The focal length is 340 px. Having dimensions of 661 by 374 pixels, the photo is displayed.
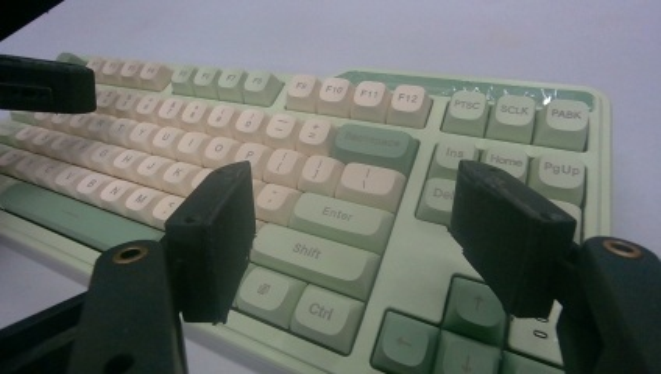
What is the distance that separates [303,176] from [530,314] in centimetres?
10.0

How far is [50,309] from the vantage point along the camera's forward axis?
6.4 cm

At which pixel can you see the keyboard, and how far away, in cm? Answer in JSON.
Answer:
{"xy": [328, 187], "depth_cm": 14.7}

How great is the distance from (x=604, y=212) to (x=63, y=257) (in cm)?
23.2

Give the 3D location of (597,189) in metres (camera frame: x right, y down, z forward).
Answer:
(0.100, 0.001, 0.125)

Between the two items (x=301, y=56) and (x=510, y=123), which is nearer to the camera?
(x=510, y=123)

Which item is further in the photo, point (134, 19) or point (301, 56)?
point (134, 19)

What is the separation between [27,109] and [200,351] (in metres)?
0.148

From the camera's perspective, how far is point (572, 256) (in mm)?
71

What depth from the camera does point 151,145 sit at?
18.6cm

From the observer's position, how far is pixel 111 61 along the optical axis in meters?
0.235

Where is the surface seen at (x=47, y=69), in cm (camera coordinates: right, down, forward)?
(-13.9, -5.9, 16.6)

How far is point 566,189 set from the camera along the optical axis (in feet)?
0.392

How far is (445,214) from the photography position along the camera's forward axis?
0.128m

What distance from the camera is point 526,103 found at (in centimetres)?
13.9

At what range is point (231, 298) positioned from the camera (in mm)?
79

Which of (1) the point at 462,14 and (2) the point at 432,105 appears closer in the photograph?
(2) the point at 432,105

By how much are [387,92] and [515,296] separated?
11.3 cm
